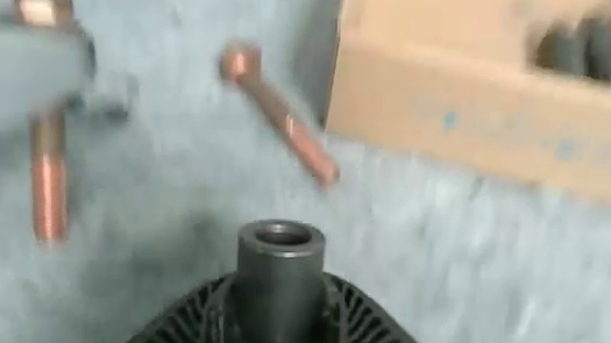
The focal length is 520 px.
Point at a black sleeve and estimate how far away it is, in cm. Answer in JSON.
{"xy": [279, 292], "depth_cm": 10.6}
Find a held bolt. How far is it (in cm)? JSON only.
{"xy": [47, 169], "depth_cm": 15.7}
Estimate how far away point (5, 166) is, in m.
0.198
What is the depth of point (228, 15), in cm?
25.7
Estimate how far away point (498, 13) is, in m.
0.274
